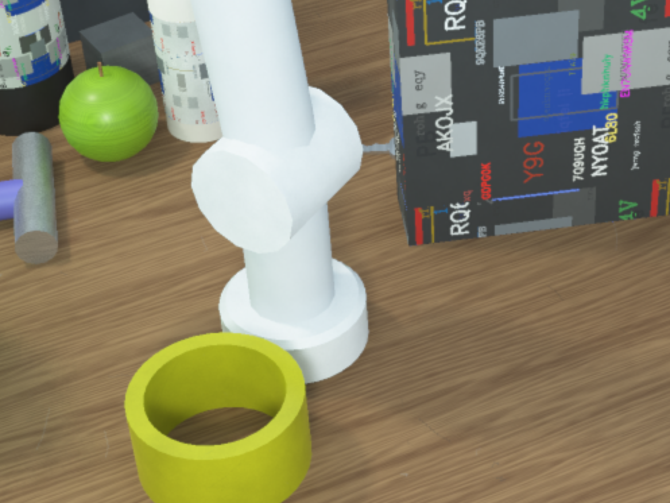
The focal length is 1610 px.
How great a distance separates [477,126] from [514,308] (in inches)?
4.37

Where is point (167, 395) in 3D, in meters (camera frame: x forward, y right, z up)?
(0.884, -0.092, -0.079)

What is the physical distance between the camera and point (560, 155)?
0.977 metres

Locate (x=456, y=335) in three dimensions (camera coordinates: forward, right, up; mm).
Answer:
(944, 71, -49)

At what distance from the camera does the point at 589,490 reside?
0.844m

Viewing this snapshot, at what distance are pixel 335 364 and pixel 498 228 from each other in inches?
6.29

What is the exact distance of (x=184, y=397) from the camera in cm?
89.5

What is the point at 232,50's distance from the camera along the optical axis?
0.802m

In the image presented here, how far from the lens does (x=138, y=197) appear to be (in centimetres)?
106.8

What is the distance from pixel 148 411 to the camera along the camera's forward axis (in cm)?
86.5

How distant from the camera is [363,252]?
100.8 centimetres

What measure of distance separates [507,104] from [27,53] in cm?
34.8

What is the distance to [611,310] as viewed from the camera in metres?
0.951
